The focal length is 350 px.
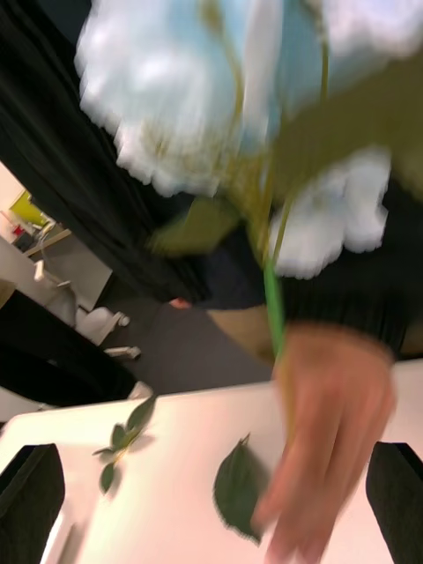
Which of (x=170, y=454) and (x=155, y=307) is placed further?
(x=155, y=307)

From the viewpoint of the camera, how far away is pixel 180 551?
401mm

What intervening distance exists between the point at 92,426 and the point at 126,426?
0.109 m

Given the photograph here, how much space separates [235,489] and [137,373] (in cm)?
155.8

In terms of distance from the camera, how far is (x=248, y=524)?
1.212 feet

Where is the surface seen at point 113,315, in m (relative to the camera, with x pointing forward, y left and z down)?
(2.318, 0.627, 0.213)

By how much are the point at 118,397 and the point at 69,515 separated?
3.764ft

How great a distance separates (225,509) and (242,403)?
130 millimetres

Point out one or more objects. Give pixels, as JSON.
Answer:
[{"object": "blue flower", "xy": [220, 106]}]

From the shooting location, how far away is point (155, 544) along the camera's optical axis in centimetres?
42.4

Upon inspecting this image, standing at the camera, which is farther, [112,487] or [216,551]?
[112,487]

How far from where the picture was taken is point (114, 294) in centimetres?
265.0

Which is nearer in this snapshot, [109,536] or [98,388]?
[109,536]

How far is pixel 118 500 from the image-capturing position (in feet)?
1.640

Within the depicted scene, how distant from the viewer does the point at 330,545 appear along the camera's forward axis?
323mm

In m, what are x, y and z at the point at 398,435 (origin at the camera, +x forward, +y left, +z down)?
(0.345, -0.193, 0.154)

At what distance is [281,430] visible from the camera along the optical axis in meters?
0.422

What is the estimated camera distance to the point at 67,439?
664 millimetres
